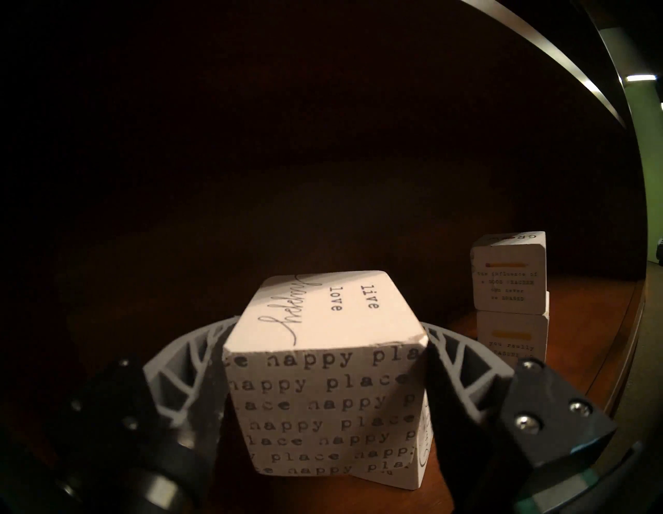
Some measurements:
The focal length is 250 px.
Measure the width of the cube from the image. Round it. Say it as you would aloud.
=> Seven centimetres
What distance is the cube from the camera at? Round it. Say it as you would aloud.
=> Nine centimetres
